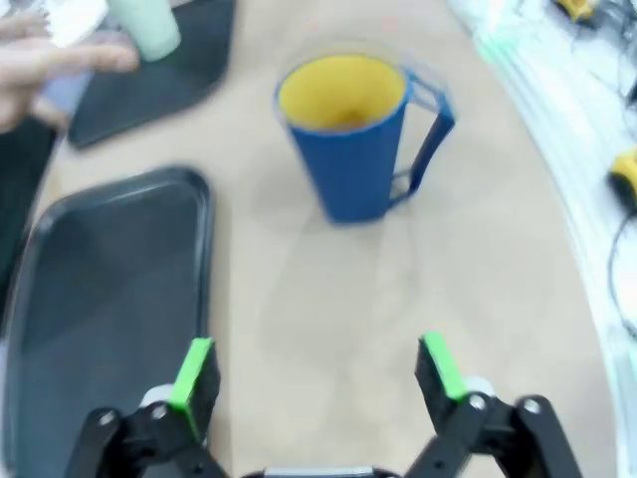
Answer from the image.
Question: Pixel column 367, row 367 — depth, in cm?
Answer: 23.4 cm.

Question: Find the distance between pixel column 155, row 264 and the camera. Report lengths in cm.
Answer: 29.9 cm.

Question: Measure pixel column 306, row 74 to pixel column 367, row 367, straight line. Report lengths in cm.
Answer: 19.9 cm.

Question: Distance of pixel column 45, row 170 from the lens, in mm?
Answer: 447 mm.

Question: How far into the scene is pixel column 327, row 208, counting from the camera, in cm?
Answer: 26.9 cm.

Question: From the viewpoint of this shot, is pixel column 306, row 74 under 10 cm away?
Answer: No.

